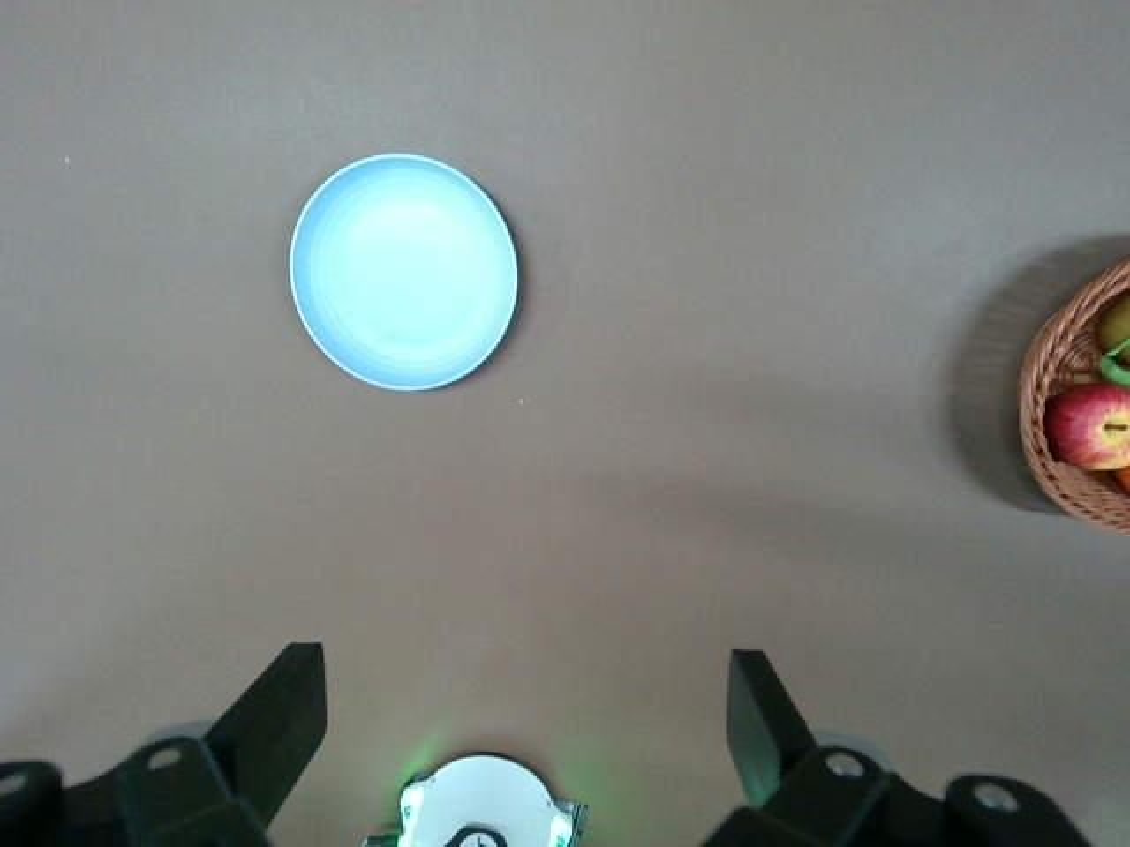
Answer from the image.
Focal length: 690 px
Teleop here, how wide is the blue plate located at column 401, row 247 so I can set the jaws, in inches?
Close to 7.7in.

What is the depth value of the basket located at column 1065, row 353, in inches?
Around 22.7in.

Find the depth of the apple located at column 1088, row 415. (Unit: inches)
About 21.0in from the camera.

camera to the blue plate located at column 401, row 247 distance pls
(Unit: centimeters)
59.9cm from the camera.

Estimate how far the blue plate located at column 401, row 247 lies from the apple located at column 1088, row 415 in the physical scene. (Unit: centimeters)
roughly 58.0cm

